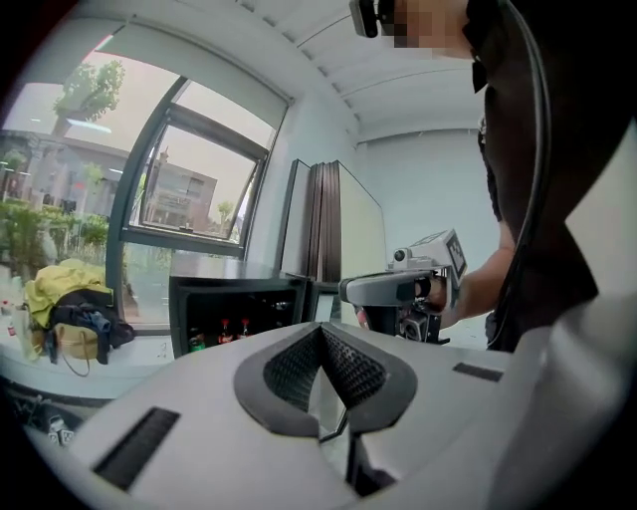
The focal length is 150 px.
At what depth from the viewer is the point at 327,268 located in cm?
83.4

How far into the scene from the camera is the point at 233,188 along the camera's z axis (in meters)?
1.086

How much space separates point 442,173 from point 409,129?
0.652m

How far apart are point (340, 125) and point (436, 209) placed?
4.666 feet

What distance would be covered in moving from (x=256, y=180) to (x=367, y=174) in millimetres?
1311

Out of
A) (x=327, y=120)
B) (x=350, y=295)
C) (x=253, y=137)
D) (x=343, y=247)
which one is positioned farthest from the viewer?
(x=327, y=120)

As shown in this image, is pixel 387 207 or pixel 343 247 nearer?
pixel 343 247

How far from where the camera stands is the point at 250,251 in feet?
3.539

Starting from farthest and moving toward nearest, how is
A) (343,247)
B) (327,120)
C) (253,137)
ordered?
1. (327,120)
2. (253,137)
3. (343,247)

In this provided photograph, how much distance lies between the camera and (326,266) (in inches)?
33.19

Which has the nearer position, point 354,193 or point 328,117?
point 354,193

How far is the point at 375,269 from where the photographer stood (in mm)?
1207

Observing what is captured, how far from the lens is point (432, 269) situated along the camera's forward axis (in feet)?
0.523

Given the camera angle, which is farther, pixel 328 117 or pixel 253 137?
pixel 328 117

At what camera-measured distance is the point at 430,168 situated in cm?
125.0

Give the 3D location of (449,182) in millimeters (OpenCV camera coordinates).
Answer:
(1298, -701, 1136)

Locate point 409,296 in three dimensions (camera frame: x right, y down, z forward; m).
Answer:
(0.099, 0.048, 0.147)

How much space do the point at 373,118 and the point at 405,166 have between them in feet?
2.517

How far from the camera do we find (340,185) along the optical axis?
2.928 ft

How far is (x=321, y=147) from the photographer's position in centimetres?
124.1

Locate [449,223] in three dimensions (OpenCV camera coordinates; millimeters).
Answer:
(1223, -276, 1137)

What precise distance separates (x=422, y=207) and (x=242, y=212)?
5.532ft

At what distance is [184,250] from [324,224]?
959 millimetres
